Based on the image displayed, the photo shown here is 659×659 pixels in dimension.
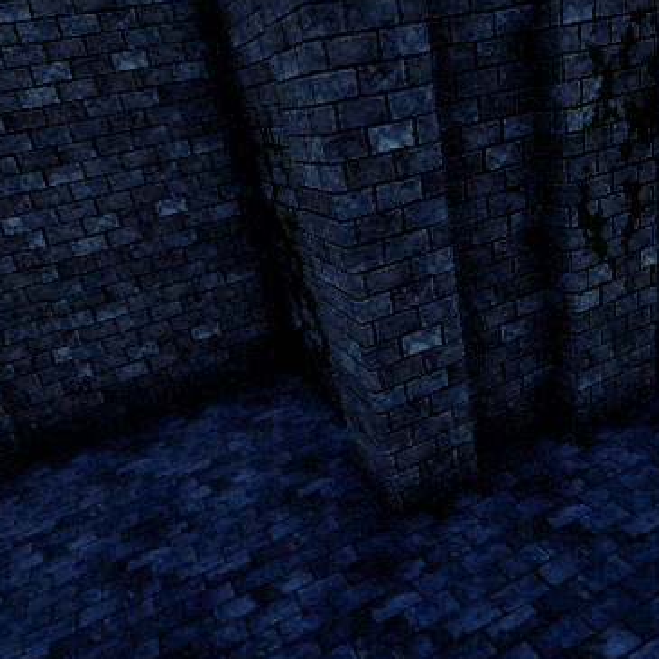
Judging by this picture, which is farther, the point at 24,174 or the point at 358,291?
the point at 24,174

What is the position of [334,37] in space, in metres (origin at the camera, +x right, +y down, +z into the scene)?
(0.03, -1.76, 3.39)

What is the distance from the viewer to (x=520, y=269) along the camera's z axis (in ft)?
15.9

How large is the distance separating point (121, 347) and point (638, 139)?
18.5 ft

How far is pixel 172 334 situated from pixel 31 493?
7.21ft

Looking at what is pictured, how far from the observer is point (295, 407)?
6.66 metres

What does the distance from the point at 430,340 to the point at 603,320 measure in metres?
1.75

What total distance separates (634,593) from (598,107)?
3.40 meters

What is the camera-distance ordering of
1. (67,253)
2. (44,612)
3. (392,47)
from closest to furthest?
(392,47) < (44,612) < (67,253)

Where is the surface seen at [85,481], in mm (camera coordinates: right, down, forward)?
(-2520, 1553, 6075)

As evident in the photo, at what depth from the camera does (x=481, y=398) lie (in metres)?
5.09

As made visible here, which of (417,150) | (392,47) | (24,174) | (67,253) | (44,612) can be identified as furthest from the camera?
(67,253)

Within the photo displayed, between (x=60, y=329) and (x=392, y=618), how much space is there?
4641 mm

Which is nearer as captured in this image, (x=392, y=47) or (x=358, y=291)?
(x=392, y=47)

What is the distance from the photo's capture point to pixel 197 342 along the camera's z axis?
7.08 metres

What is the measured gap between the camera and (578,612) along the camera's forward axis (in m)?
3.69

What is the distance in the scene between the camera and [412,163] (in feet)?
12.6

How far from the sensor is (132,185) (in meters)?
6.25

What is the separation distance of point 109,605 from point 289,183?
3844mm

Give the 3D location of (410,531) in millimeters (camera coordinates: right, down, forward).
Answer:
(634, 1563, 4582)

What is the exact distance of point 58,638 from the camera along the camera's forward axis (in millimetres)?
4291

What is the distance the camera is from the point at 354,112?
358 centimetres

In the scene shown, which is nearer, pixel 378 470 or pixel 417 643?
pixel 417 643
